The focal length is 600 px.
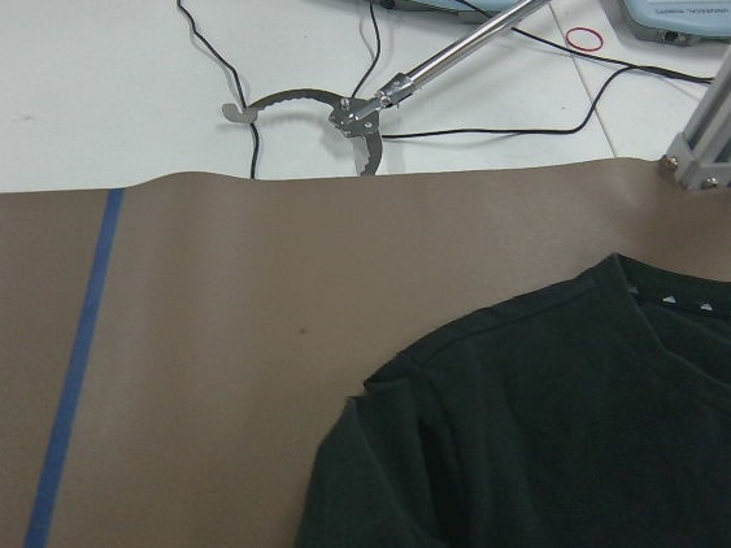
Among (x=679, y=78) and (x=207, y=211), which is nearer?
(x=207, y=211)

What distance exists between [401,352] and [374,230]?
0.090 metres

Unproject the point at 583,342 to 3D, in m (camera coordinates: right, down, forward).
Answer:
(0.118, 0.037, 0.327)

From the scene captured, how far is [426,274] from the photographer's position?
361mm

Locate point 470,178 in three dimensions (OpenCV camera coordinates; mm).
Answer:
(70, -64, 405)

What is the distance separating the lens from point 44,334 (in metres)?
0.335

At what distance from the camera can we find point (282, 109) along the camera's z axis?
0.597m

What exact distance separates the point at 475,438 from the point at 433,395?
0.099 feet

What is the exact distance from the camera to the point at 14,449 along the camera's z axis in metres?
0.298

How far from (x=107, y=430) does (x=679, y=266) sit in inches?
13.23

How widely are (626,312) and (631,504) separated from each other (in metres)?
0.103

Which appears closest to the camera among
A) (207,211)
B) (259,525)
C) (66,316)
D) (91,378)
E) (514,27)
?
(259,525)

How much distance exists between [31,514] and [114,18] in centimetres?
58.1

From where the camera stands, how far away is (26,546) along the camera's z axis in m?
0.272

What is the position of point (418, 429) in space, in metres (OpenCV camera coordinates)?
(0.026, 0.076, 0.297)

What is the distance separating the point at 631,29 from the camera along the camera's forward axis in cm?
67.6

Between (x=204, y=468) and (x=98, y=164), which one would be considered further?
(x=98, y=164)

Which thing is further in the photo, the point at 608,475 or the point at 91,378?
the point at 91,378

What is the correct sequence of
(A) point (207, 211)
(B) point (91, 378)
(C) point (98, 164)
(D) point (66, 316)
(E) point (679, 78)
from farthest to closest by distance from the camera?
(E) point (679, 78) → (C) point (98, 164) → (A) point (207, 211) → (D) point (66, 316) → (B) point (91, 378)

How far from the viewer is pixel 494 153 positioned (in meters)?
0.570

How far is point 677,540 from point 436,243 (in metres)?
0.199

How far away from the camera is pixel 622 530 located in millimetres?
275

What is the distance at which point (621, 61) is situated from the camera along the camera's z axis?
64.9 cm
